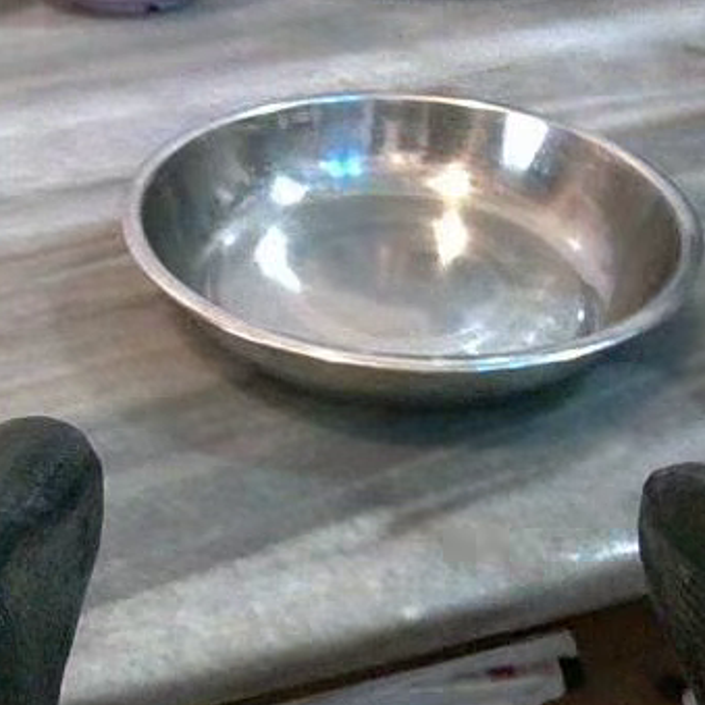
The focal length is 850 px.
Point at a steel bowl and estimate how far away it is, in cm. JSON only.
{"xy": [377, 246], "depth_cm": 25.7}
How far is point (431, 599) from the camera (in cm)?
16.7
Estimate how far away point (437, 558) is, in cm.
17.4
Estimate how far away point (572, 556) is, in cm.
17.5
